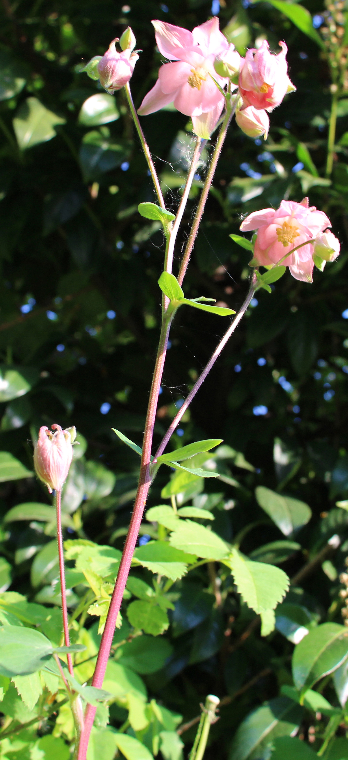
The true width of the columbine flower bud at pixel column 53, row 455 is 17 millimetres.
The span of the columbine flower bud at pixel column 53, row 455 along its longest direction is 32 millimetres.
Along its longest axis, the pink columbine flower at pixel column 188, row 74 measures 57 millimetres.
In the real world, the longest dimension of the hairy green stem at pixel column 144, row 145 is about 66 millimetres.
